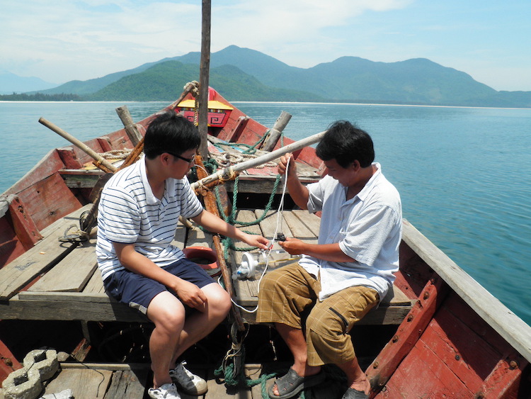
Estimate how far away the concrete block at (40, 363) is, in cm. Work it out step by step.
Opposite edges: (23, 364), (59, 364)
Physical size ≈ 23.0 cm
Size in pixels = 59 − 23 = 36 px
Focal length ≈ 350 px
Distance = focal length × physical size ÷ size in pixels = 350 × 23.0 ÷ 36 = 223.6 cm
